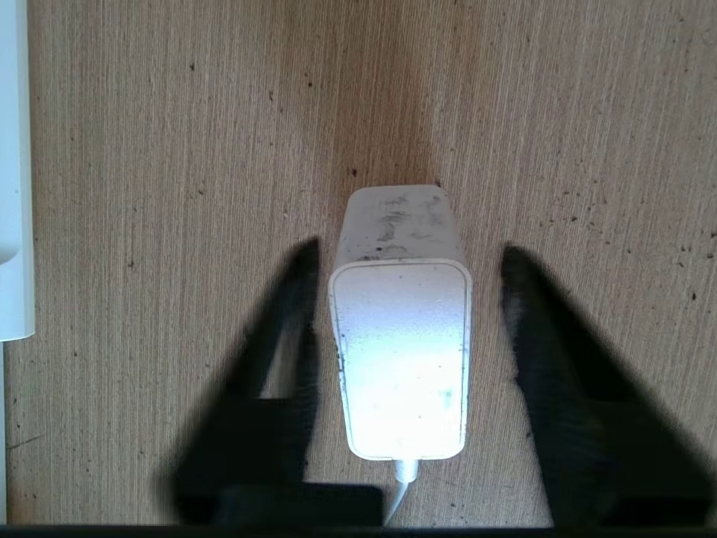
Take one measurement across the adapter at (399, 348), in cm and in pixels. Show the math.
Real size ~ 2.7 cm
Edges: (336, 348), (470, 348)
Size in pixels = 470 - 336 = 134 px
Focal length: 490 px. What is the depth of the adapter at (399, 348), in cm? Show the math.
Distance = focal length * real size / size in pixels = 490 * 2.7 / 134 = 9.9 cm
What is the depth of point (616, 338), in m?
0.153
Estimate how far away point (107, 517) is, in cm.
17.4
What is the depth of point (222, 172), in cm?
14.9
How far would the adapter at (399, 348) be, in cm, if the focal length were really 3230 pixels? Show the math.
Distance = focal length * real size / size in pixels = 3230 * 2.7 / 134 = 65.1 cm
